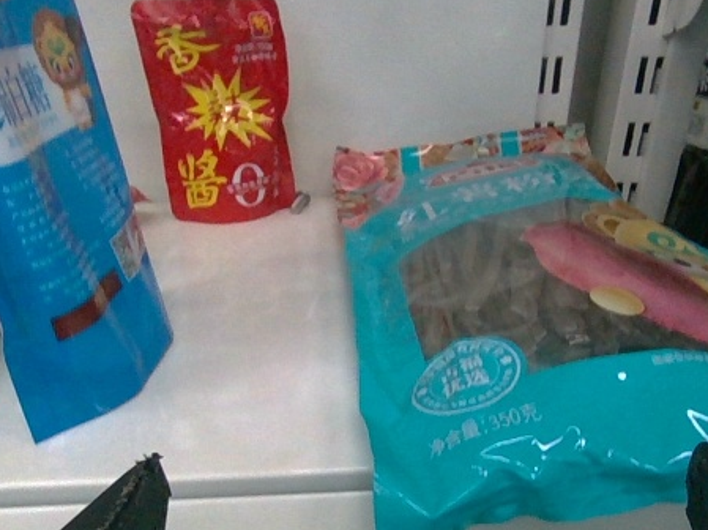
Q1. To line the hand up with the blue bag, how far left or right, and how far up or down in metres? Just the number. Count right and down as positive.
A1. (-0.125, -0.007)

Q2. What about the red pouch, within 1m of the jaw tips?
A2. yes

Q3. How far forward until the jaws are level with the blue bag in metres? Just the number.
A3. 0.138

